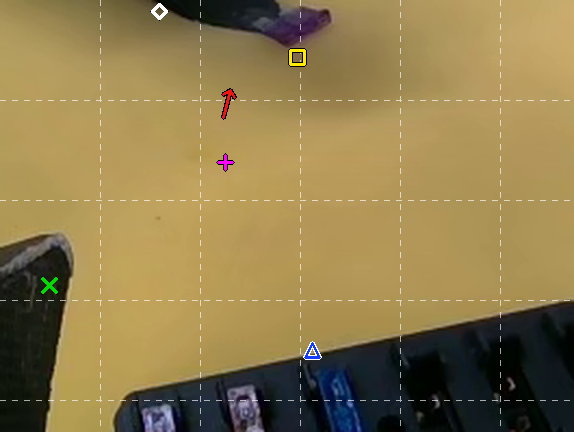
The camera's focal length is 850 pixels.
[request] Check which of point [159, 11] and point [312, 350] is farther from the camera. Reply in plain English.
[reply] Point [159, 11] is further away.
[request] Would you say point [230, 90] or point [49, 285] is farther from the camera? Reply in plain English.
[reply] It would be point [230, 90].
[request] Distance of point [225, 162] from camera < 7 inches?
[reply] Nope
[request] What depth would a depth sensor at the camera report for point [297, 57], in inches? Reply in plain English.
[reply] Estimated at 9.9 inches.
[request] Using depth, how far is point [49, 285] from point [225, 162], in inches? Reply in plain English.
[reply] ~5.0 inches
